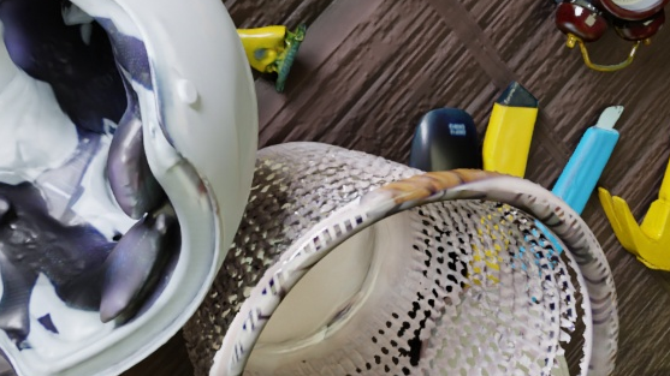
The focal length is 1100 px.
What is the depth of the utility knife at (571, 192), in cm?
77.0
